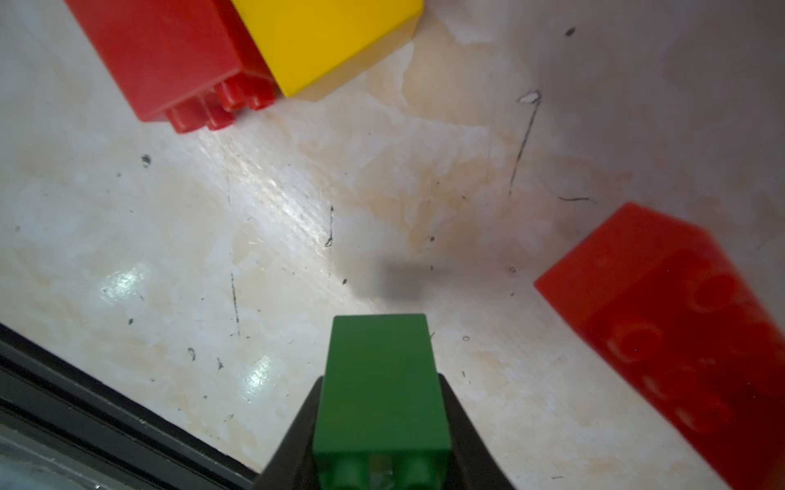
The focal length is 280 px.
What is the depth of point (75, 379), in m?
0.146
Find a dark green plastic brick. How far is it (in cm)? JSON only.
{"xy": [382, 429], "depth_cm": 6.5}
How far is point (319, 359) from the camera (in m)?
0.141
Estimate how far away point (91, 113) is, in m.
0.101
